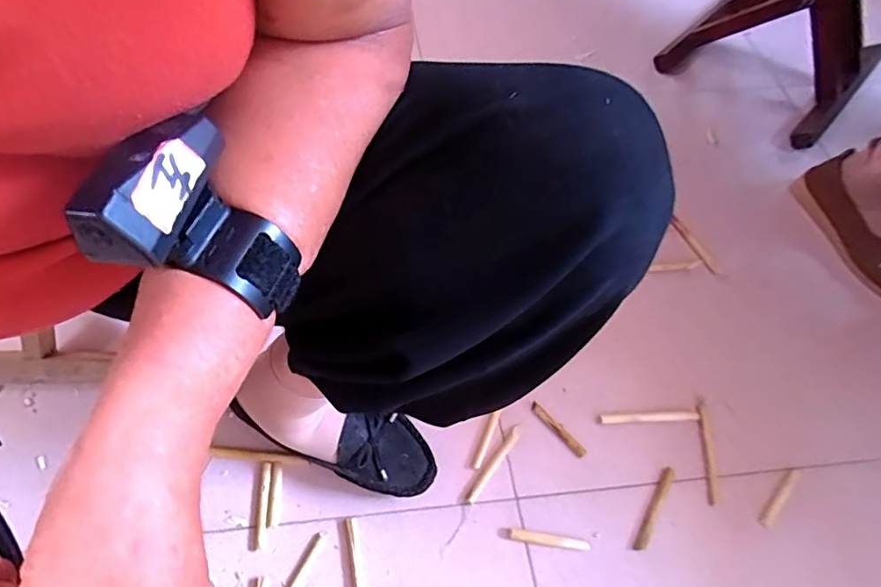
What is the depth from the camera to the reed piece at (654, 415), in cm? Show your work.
Edge pixels: (596, 419), (698, 415)
Actual size parallel to the image plane ~ 11.6 cm
Apparent size = sqrt((698 - 596)**2 + (419 - 415)**2) = 102 px
Focal length ~ 530 px
Distance = focal length * actual size / apparent size = 530 * 11.6 / 102 = 60.3 cm
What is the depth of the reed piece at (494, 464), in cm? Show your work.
Edge pixels: (518, 426), (465, 503)
Actual size parallel to the image plane ~ 10.1 cm
Apparent size = sqrt((518 - 465)**2 + (503 - 426)**2) = 93 px
Distance = focal length * actual size / apparent size = 530 * 10.1 / 93 = 57.6 cm
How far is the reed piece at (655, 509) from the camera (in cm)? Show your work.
Edge pixels: (670, 467), (637, 551)
Actual size parallel to the image plane ~ 9.5 cm
Apparent size = sqrt((670 - 637)**2 + (551 - 467)**2) = 90 px
Distance = focal length * actual size / apparent size = 530 * 9.5 / 90 = 55.9 cm
